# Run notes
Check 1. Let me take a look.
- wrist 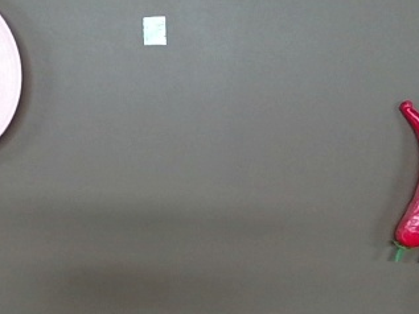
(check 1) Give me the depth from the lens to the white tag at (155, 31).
0.560 metres
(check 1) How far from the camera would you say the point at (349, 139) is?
0.593 metres
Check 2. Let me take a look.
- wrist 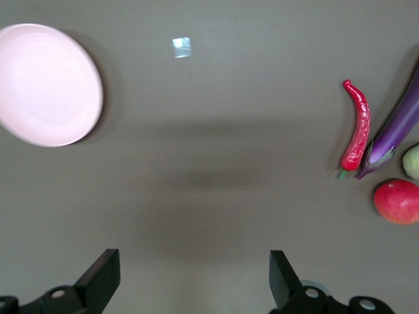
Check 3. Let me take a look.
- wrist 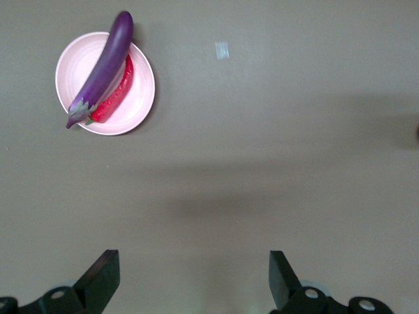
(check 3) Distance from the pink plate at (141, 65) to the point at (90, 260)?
0.470 metres
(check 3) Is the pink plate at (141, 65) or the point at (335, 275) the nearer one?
The pink plate at (141, 65)
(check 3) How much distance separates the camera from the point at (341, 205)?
0.575 metres
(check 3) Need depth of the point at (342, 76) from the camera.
0.518 metres
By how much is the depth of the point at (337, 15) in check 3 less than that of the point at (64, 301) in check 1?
0.082 metres
